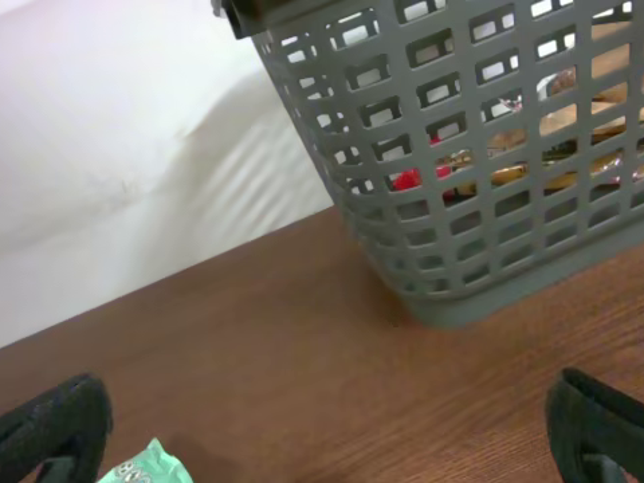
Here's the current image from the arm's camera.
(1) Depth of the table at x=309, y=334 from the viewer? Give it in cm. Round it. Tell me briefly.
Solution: The camera depth at the table at x=309, y=334 is 40 centimeters.
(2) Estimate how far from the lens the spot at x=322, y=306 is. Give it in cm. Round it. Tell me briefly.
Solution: The depth of the spot at x=322, y=306 is 43 centimeters.
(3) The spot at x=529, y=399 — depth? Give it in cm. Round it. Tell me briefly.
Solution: The depth of the spot at x=529, y=399 is 27 centimeters.
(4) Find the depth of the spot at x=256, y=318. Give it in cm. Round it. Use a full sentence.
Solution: The distance between the lens and the spot at x=256, y=318 is 46 centimeters.
